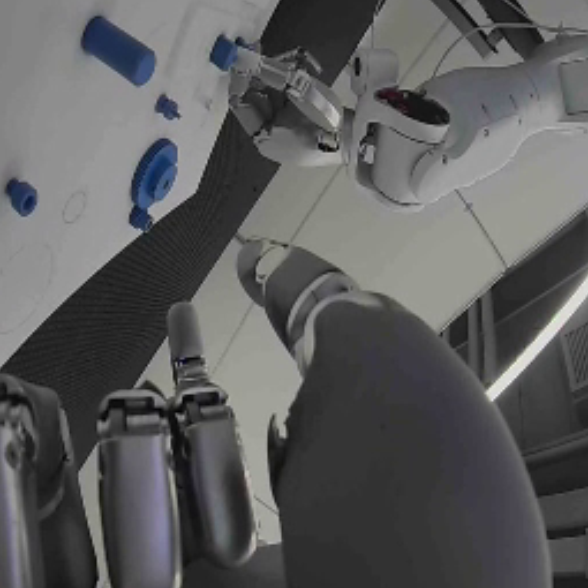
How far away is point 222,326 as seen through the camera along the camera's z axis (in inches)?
63.27

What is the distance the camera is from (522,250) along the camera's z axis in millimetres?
1388

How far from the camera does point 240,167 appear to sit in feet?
2.32

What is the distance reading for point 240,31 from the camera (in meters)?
0.28

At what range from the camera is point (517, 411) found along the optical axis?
248.9 centimetres

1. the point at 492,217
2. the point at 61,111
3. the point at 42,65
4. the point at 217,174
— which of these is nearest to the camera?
the point at 42,65

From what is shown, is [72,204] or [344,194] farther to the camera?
[344,194]

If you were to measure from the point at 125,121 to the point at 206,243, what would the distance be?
607 millimetres

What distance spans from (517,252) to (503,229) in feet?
0.41

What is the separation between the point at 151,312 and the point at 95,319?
27.3 centimetres

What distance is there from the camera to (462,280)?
156.3cm

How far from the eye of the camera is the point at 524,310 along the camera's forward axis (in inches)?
103.84

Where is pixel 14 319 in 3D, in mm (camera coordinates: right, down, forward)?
(-210, 5, 178)

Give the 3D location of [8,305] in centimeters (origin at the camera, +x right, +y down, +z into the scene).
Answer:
(-20.2, -0.4, 16.4)

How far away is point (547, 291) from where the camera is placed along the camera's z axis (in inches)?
101.34

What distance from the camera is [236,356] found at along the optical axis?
164.1 cm

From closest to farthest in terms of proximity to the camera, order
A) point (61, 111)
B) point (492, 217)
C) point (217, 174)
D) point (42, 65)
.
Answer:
point (42, 65) < point (61, 111) < point (217, 174) < point (492, 217)

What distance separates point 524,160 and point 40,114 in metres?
1.75

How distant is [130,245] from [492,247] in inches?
65.27

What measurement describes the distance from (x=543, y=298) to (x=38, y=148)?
3575 mm

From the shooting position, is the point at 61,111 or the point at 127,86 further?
the point at 127,86

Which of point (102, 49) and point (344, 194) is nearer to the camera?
point (102, 49)

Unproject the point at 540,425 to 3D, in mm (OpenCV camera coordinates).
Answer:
(2409, 883, 2357)
